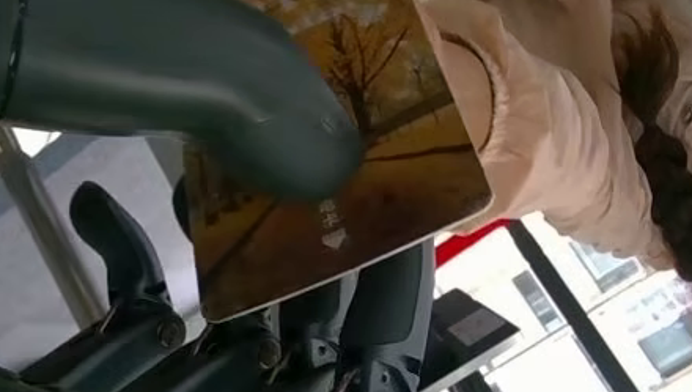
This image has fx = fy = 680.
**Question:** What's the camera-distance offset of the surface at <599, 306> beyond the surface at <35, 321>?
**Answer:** 3.8 feet

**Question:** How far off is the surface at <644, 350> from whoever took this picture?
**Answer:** 11.9 feet

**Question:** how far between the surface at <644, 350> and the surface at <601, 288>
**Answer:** 1.3 feet

